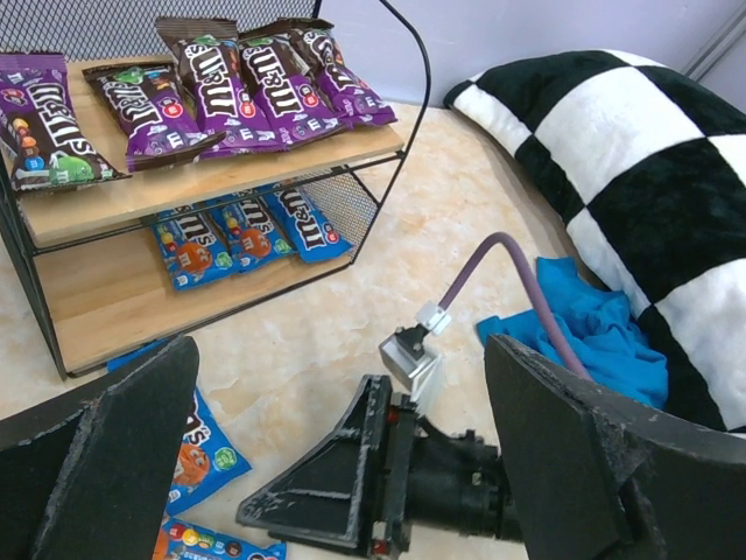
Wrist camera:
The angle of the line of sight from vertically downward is 42 deg.
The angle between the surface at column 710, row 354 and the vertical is 9 deg.
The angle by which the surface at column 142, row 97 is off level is 23 deg.
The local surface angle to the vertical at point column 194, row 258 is 80 deg.
